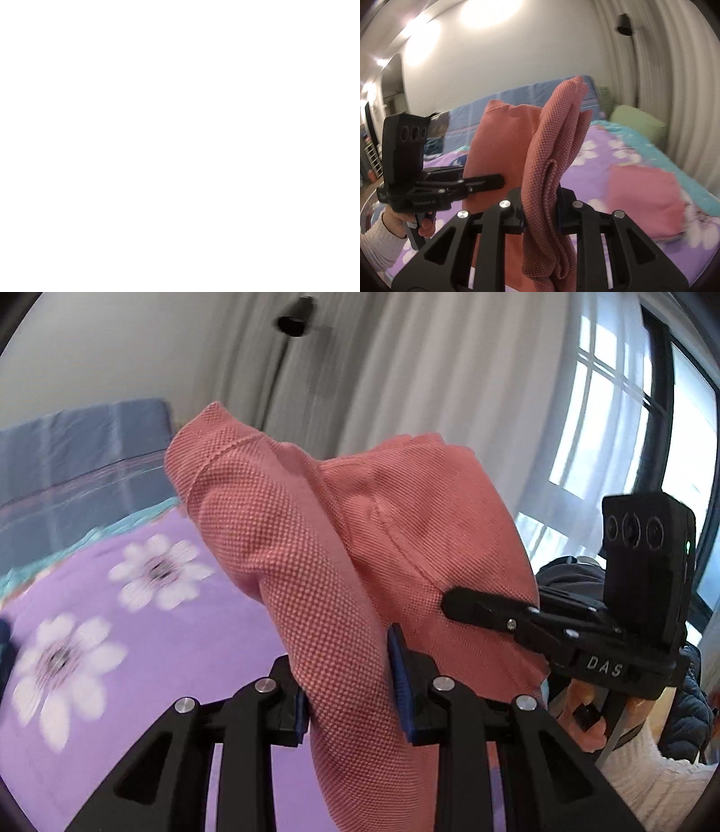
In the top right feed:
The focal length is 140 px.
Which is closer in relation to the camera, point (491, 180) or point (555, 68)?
point (491, 180)

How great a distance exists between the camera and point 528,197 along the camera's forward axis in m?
0.079

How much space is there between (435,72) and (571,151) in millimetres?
2001

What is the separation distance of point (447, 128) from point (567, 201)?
1482 mm

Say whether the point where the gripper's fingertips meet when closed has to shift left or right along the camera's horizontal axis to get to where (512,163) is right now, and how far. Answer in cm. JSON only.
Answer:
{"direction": "left", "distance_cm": 3.2}

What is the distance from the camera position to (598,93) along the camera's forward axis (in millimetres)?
1144

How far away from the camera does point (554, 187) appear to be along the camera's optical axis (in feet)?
0.283

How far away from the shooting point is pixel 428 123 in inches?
5.93

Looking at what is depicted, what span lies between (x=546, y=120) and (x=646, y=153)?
69.9 centimetres

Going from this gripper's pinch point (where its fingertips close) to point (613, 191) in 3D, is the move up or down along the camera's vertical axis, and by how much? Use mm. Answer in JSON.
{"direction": "down", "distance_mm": 81}

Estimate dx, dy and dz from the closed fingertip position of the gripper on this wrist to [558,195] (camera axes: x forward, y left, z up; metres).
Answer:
(-0.039, -0.011, 0.000)

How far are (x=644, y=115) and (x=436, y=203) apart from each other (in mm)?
1075

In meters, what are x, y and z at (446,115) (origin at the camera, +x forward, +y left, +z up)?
(1.271, 1.057, 0.312)

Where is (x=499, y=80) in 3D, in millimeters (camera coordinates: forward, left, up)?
(1316, 440, 661)

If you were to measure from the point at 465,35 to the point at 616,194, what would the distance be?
1928 mm

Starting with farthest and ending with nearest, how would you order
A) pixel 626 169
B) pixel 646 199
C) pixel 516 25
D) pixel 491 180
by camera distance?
pixel 516 25 → pixel 626 169 → pixel 646 199 → pixel 491 180

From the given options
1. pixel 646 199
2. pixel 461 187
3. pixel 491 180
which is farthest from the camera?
pixel 646 199

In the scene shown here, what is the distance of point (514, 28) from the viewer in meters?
1.102

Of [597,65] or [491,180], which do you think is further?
[597,65]

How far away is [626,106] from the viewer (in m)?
0.988

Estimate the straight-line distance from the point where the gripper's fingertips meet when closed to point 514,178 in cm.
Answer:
3.4

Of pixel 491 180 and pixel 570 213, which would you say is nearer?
pixel 570 213

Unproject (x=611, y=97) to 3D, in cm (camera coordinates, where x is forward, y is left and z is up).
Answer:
(126.0, -75.0, 47.6)

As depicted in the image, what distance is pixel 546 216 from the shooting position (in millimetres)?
78

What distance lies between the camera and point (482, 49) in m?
1.175

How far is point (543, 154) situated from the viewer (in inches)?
3.40

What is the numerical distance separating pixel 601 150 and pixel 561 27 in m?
1.379
